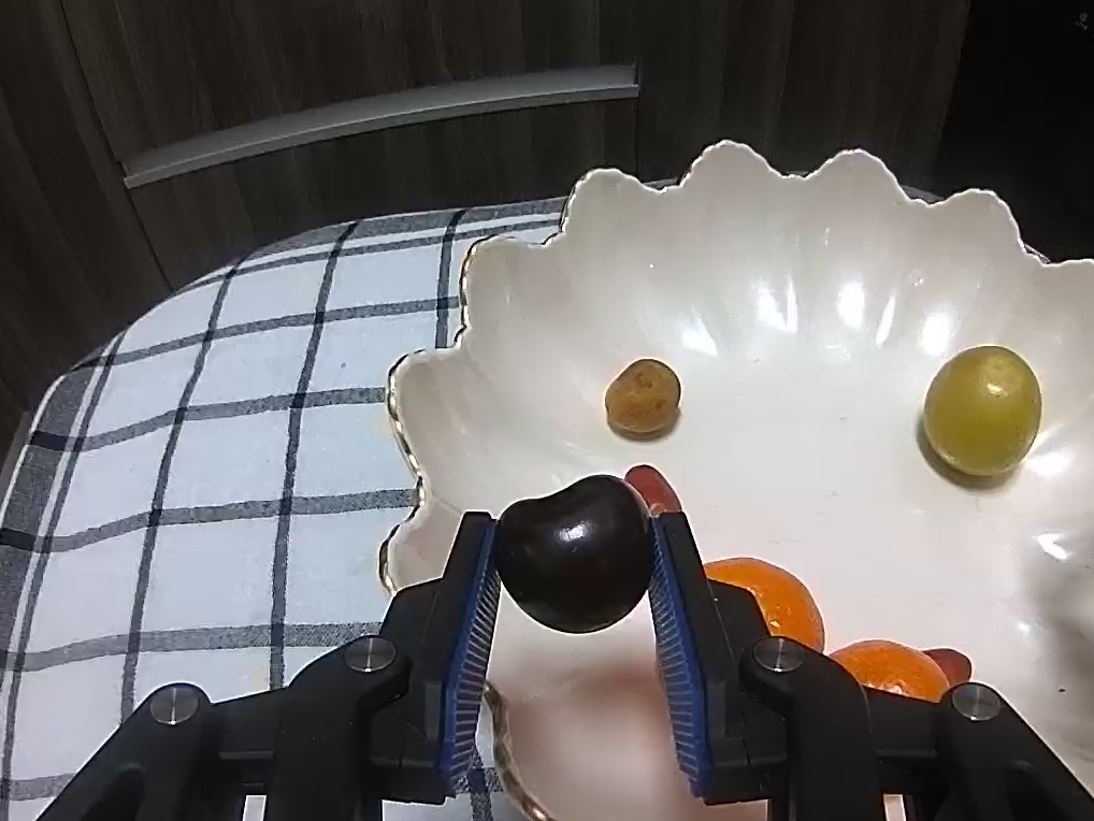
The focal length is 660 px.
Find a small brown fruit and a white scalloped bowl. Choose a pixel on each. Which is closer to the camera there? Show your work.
Small brown fruit: pixel (644, 395), depth ≈ 23.3 cm
White scalloped bowl: pixel (795, 276), depth ≈ 27.6 cm
Depths: 23.3 < 27.6
Answer: small brown fruit
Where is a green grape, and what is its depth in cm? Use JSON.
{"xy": [981, 411], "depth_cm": 19.9}
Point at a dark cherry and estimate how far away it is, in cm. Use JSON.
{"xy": [574, 567], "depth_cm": 11.0}
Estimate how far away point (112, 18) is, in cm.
47.7
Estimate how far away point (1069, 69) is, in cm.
47.3
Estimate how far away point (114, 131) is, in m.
0.563
